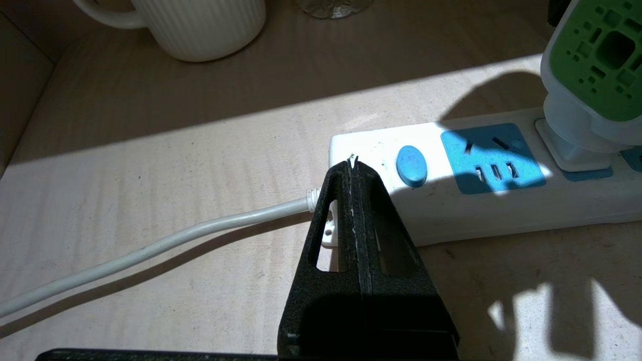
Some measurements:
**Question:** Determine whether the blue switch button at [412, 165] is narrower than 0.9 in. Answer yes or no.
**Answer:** yes

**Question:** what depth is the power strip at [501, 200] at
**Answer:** Depth: 12.6 cm.

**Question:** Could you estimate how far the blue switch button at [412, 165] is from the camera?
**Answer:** It's about 13.2 cm away.

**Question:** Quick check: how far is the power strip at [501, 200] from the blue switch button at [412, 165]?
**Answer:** 3.7 cm

